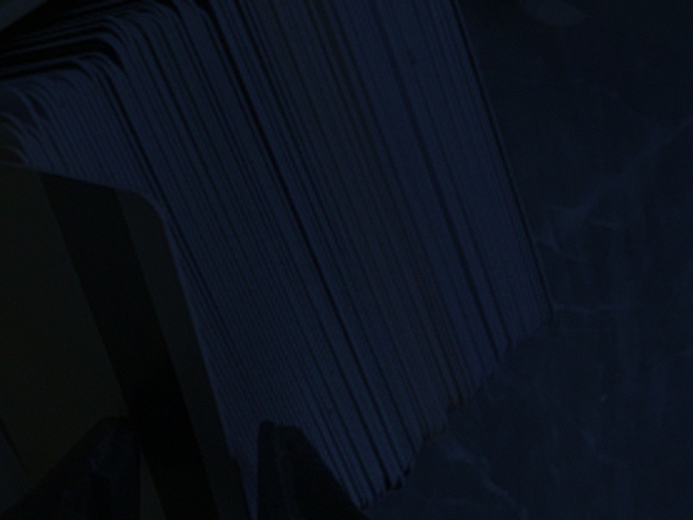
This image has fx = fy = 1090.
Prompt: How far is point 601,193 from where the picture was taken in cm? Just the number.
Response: 31.1

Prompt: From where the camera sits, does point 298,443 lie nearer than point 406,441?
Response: yes

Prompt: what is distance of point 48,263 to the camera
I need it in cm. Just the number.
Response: 13.9

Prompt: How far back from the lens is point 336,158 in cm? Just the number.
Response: 15.8

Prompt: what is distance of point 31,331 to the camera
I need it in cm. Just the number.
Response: 15.2

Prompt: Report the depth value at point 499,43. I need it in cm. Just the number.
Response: 27.5

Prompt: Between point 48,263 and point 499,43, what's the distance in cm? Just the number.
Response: 16.4

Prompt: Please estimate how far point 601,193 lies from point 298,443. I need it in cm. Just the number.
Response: 19.7

